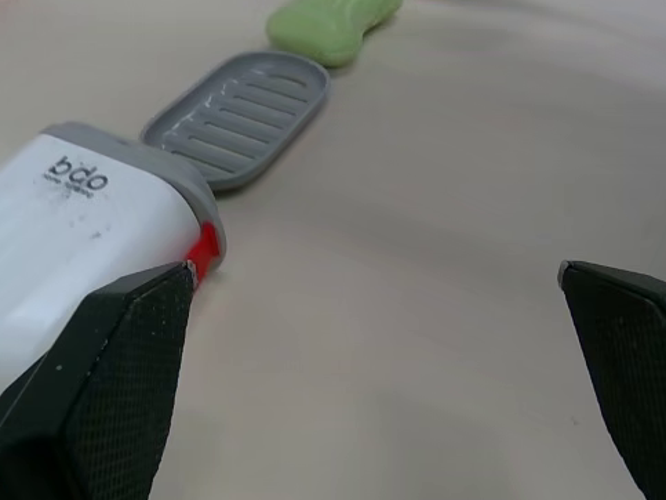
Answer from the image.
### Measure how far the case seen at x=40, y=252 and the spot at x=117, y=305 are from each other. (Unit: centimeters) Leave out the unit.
8.3

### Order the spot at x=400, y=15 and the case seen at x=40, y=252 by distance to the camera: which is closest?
case seen at x=40, y=252

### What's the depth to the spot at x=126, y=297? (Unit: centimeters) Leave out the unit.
7.6

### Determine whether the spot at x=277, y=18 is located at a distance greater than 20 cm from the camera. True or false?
True

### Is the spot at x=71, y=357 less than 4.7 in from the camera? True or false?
True

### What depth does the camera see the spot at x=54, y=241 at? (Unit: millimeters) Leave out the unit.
143

